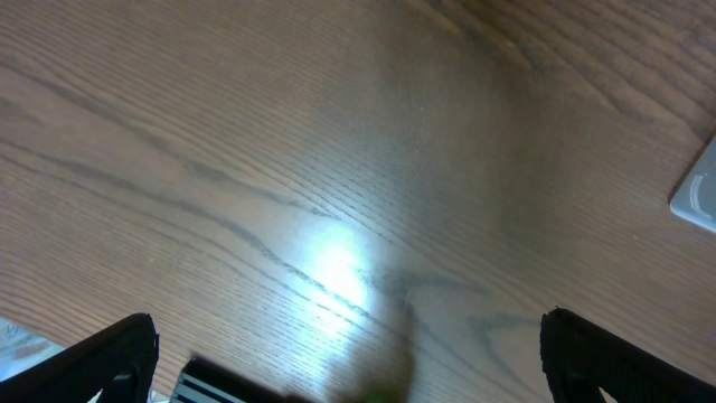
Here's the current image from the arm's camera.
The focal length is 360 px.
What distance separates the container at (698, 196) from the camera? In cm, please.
29.2cm
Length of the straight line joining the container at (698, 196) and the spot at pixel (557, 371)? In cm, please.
31.5cm
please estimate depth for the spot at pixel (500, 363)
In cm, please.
34.2cm
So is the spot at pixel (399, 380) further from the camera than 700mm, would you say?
no
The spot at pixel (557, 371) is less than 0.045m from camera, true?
no
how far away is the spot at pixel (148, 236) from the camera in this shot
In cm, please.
35.0cm
